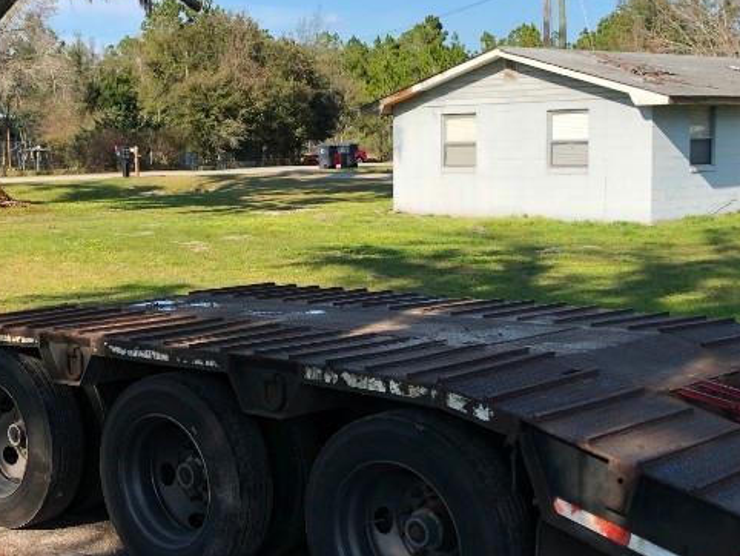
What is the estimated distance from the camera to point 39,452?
5.36m

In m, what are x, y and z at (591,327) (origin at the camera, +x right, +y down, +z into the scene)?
(1.01, 0.23, 5.83)

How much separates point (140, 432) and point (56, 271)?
11.5 meters

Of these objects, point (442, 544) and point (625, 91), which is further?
point (625, 91)

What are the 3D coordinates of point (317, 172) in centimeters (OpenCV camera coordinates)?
(-233, -456, 5367)

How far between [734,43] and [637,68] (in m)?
33.4

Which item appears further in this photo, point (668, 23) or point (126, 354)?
point (668, 23)

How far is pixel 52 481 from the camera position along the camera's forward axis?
5.35 metres

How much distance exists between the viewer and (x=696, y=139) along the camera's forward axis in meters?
24.8

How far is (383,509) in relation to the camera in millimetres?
4478

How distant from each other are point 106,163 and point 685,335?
2312 inches

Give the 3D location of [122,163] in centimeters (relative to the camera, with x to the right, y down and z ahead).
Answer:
(-1087, -502, 5341)

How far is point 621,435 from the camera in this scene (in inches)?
157

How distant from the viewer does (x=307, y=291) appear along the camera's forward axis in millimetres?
7408

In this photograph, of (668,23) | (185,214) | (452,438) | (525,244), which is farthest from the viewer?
(668,23)

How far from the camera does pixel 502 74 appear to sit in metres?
25.6

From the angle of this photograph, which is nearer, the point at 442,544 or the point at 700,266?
the point at 442,544

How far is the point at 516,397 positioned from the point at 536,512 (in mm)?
375

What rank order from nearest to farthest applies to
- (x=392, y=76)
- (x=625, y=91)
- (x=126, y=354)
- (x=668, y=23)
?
(x=126, y=354) < (x=625, y=91) < (x=668, y=23) < (x=392, y=76)

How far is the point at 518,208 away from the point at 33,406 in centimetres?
2067

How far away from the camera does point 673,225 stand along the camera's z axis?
913 inches

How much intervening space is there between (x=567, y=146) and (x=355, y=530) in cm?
2093

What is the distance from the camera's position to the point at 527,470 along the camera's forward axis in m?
3.99
